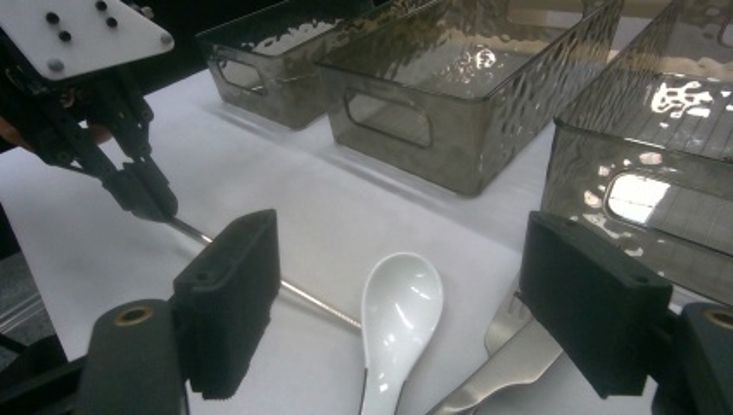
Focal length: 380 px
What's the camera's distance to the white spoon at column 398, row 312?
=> around 205 millimetres
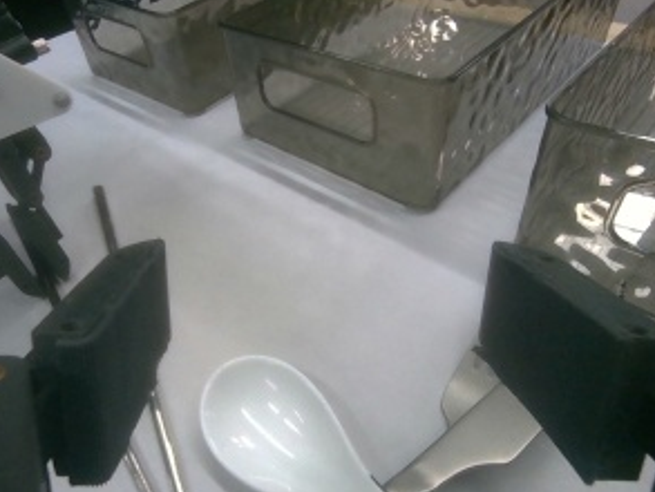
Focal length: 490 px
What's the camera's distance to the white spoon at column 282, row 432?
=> around 184 millimetres
